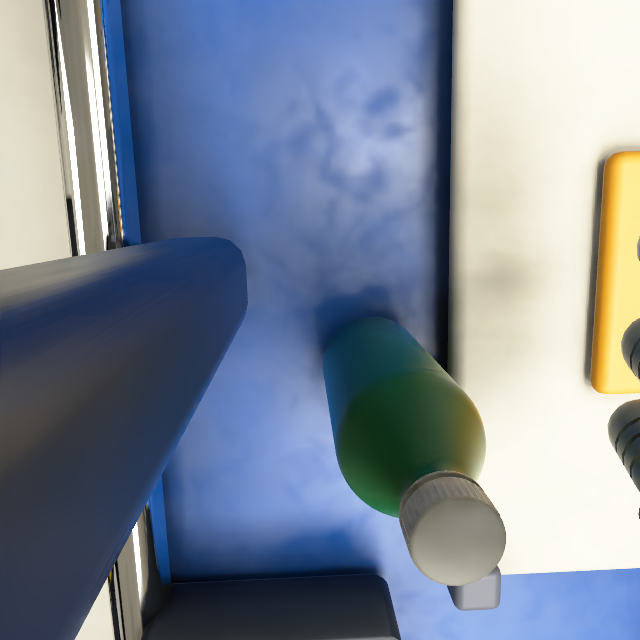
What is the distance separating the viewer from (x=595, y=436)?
29.7 cm

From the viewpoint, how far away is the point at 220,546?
0.34m

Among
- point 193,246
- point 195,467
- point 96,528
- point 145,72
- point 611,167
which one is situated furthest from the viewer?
point 195,467

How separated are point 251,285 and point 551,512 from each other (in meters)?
0.21

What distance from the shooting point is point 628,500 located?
1.000ft

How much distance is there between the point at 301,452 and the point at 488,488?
4.21 inches

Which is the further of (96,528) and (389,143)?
(389,143)

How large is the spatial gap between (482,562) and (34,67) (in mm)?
1104

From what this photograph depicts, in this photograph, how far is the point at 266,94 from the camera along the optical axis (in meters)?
0.29

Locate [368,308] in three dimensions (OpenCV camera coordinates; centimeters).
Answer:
(2.8, -0.7, 31.5)

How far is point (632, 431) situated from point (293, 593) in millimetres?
212

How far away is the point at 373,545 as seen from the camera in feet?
1.12

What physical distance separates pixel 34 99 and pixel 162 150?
2.799ft

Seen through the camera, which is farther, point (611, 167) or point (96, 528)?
point (611, 167)

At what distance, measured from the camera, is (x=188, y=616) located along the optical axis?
1.000 ft

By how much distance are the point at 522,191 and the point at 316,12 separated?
0.457 feet

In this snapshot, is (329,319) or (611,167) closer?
(611,167)

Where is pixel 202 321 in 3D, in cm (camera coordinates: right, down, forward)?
(-3.3, 0.0, 15.7)

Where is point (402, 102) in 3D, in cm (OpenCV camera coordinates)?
(4.4, -11.6, 29.5)

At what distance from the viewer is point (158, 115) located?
0.29 meters

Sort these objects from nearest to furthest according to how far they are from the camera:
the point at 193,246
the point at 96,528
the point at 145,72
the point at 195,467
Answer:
the point at 96,528 → the point at 193,246 → the point at 145,72 → the point at 195,467

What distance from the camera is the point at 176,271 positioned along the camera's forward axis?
14.9 cm

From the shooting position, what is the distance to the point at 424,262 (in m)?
0.31
